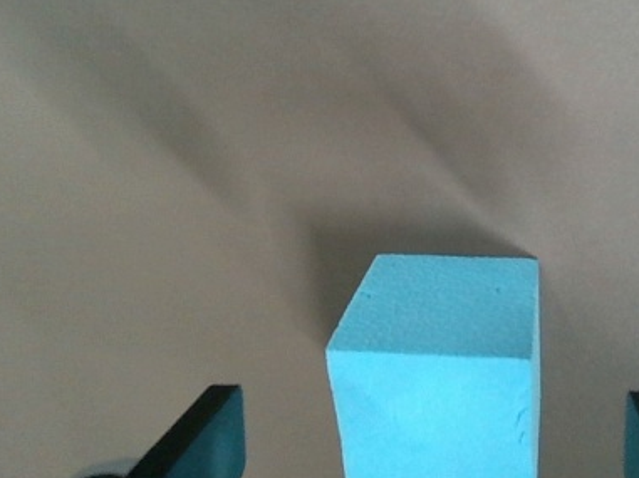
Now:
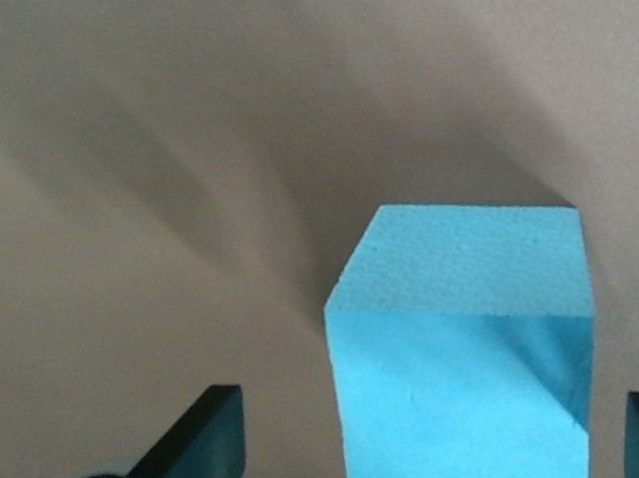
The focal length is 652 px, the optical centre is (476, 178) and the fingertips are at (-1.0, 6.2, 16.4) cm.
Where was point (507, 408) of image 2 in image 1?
[468, 428]
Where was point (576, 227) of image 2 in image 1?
[533, 277]
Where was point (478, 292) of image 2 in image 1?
[445, 337]
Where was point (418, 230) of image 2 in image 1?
[405, 279]
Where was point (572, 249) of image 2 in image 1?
[526, 299]
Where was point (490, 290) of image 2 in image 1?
[455, 336]
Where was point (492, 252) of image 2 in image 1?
[461, 300]
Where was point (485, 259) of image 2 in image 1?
[455, 306]
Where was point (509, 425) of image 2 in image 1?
[469, 441]
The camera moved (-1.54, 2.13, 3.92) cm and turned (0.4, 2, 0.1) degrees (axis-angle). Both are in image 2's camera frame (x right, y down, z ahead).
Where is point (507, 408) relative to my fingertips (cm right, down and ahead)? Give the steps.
In image 1: (468, 428)
Lens distortion: small
With the camera's turn undone = (468, 428) rotated by (-0.4, -2, -0.1) degrees = (446, 434)
Shift in x = 446 - 507 = -61 px
Pixels from centre = 446 - 476 = -30 px
Depth = (focal length × move right - pixels from centre × move ahead) / shift = (652 × (-1.54) - (-30) × 3.92) / (-61) = (-1004.08 - (-117.6)) / (-61) = -886.48 / (-61) = 14.5 cm
Right of the camera = (x - centre x) × depth / focal length = (507 - 476) × 14.5 / 652 = 0.7 cm
Down from the camera = (y - centre y) × depth / focal length = (408 - 178) × 14.5 / 652 = 5.1 cm
Offset = (right, down, depth) - fingertips = (0.7, 5.1, 14.5) - (-1.0, 6.2, 16.4) = (1.7, -1.1, -1.9) cm
Would closing now pinch that exact spot? maybe
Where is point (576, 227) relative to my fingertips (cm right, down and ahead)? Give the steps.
In image 1: (533, 277)
Lens distortion: small
With the camera's turn undone = (533, 277) rotated by (-0.4, -2, -0.1) degrees = (510, 281)
Shift in x = 510 - 576 = -66 px
Pixels from centre = 510 - 476 = 34 px
Depth = (focal length × move right - pixels from centre × move ahead) / shift = (652 × (-1.54) - 34 × 3.92) / (-66) = (-1004.08 - 133.28) / (-66) = -1137.36 / (-66) = 17.2 cm
Right of the camera = (x - centre x) × depth / focal length = (576 - 476) × 17.2 / 652 = 2.6 cm
Down from the camera = (y - centre y) × depth / focal length = (227 - 178) × 17.2 / 652 = 1.3 cm
Offset = (right, down, depth) - fingertips = (2.6, 1.3, 17.2) - (-1.0, 6.2, 16.4) = (3.6, -4.9, 0.8) cm
Would closing now pinch that exact spot? no
